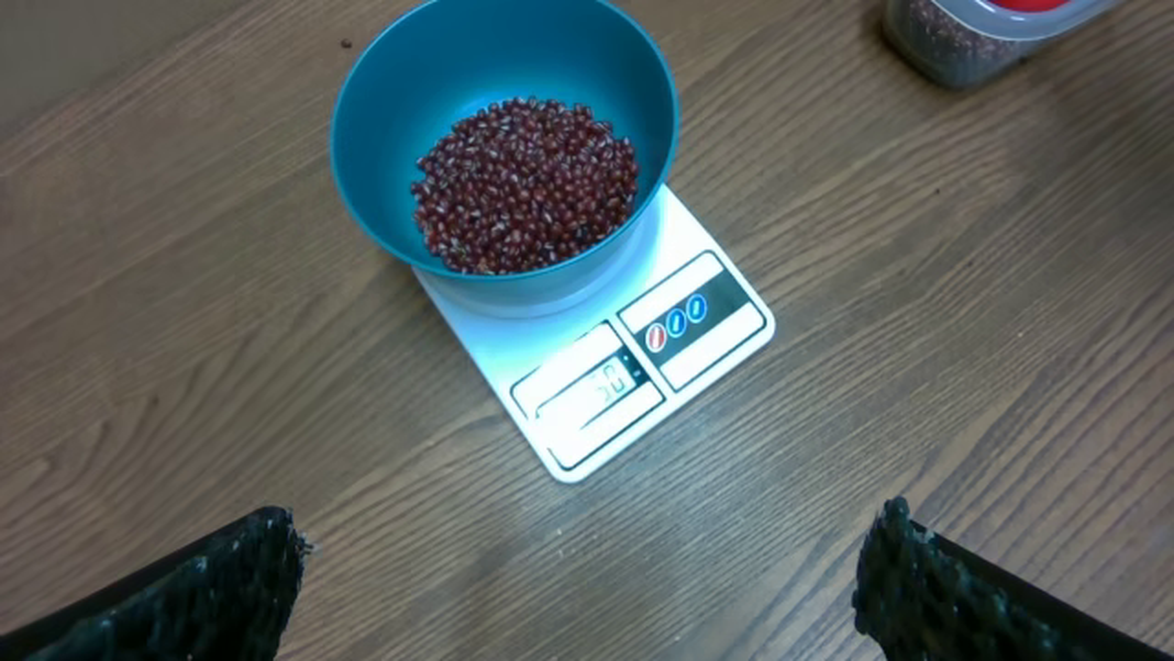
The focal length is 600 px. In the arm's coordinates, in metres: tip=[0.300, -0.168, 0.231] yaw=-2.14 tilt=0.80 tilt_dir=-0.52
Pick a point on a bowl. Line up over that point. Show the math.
Bowl: at (470, 54)
Spot straight below the gripper: (607, 543)
Offset right in the image ≈ -0.074 m
Offset up in the image ≈ 0.257 m
Image right, in the arm's axes = (cos(yaw), sin(yaw)) = (cos(-2.14), sin(-2.14)) = (-0.539, -0.842)
Image up, in the arm's axes = (-sin(yaw), cos(yaw)) = (0.842, -0.539)
Move = offset right × image right + offset up × image up = -0.074 × (-0.539, -0.842) + 0.257 × (0.842, -0.539) = (0.256, -0.076) m
New position = tip + move = (0.300, -0.168) + (0.256, -0.076) = (0.556, -0.244) m
Distance to move = √(0.256² + (-0.076)²) = 0.267 m
Lined up already (within 0.02 m)? 0.267 ≥ 0.02, so no
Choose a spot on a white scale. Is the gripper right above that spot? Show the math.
White scale: at (593, 364)
Spot straight below the gripper: (607, 543)
Offset right in the image ≈ -0.007 m
Offset up in the image ≈ 0.093 m
Image right, in the arm's axes = (cos(yaw), sin(yaw)) = (cos(-2.14), sin(-2.14)) = (-0.539, -0.842)
Image up, in the arm's axes = (-sin(yaw), cos(yaw)) = (0.842, -0.539)
Move = offset right × image right + offset up × image up = -0.007 × (-0.539, -0.842) + 0.093 × (0.842, -0.539) = (0.082, -0.044) m
New position = tip + move = (0.300, -0.168) + (0.082, -0.044) = (0.382, -0.212) m
Distance to move = √(0.082² + (-0.044)²) = 0.093 m
Lined up (within 0.02 m)? 0.093 ≥ 0.02, so no
